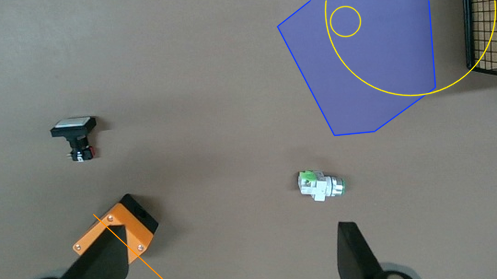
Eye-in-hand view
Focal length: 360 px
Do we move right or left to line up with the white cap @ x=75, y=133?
left
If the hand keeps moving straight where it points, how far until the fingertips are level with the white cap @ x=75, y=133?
12.5 in
